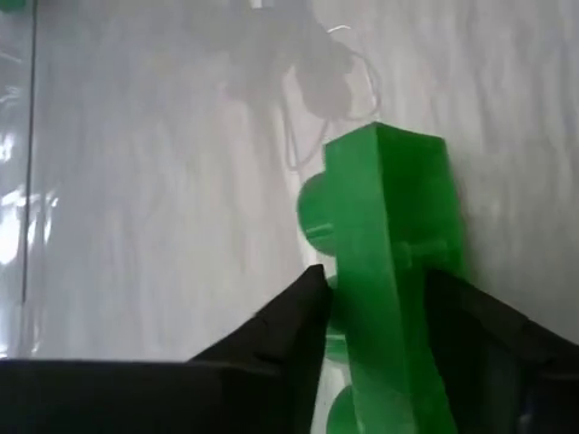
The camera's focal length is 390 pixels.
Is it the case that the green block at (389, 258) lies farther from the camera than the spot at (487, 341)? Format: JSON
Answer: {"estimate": true}
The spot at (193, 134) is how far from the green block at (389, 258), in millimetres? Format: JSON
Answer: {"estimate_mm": 104}
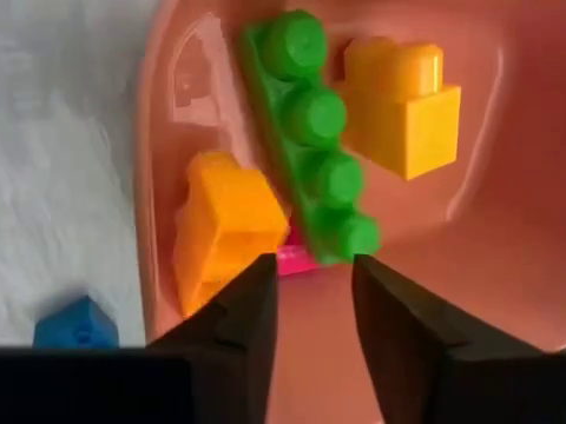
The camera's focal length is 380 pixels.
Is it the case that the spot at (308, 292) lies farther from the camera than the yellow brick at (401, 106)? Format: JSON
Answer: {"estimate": true}
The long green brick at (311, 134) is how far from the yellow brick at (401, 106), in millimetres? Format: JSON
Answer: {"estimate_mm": 43}
